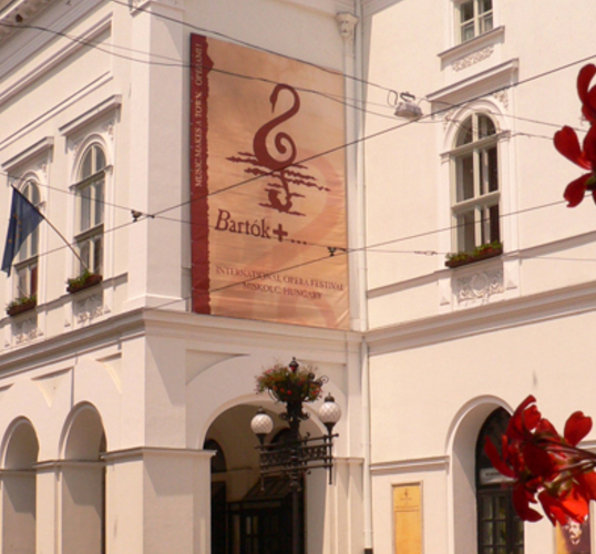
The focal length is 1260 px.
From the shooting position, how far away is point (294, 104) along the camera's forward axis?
2226 centimetres

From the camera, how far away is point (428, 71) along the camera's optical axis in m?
21.5

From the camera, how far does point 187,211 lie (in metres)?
20.8

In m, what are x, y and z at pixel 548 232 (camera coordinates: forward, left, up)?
(18.89, -3.78, 0.68)

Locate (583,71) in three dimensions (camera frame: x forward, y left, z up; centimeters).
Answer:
(214, -49, 35)

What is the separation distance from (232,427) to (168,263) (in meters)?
5.93

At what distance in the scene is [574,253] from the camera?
60.5ft

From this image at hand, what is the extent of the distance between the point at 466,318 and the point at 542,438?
1787cm

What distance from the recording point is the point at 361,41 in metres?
23.2

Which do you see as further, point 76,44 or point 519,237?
point 76,44

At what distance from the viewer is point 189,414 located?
20.3 metres

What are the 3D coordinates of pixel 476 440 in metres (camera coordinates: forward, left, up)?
(20.53, -2.92, -2.67)

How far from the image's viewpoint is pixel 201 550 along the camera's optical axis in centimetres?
1995

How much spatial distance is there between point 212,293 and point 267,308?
1158 millimetres

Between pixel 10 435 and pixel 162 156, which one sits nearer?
pixel 162 156

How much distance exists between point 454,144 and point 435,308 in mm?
2740

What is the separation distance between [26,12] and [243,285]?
8.02 metres

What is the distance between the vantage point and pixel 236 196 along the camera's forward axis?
21406 mm

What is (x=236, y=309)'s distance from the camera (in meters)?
20.9

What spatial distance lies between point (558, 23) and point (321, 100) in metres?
5.05
